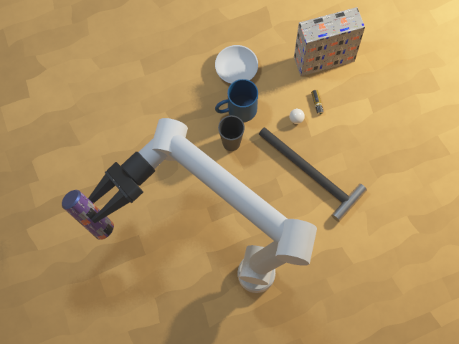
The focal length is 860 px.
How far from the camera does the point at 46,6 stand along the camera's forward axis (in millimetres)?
2372

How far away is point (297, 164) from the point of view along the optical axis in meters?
2.20

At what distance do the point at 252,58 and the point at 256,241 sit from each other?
500mm

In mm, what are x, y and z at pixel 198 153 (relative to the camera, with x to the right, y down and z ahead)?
(-69, -42, 1897)

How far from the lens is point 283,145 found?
221.1 cm

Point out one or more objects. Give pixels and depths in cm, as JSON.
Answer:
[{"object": "battery", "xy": [317, 102], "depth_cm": 225.7}, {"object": "box", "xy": [328, 41], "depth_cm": 214.5}]

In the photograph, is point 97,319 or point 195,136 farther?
point 195,136

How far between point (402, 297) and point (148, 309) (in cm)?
62.5

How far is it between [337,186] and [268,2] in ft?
1.86

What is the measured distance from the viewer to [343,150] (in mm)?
2232

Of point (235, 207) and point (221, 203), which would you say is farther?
point (221, 203)

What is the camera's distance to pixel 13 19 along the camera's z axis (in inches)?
92.88

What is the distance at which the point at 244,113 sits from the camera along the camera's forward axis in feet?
7.23

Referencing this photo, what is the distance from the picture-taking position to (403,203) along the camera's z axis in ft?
7.17

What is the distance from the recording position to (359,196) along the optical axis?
2.17 meters

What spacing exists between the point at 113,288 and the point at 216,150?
17.37 inches

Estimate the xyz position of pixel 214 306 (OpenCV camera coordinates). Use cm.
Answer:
(-3.8, 32.9, 210.2)

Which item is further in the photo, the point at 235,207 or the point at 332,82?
the point at 332,82
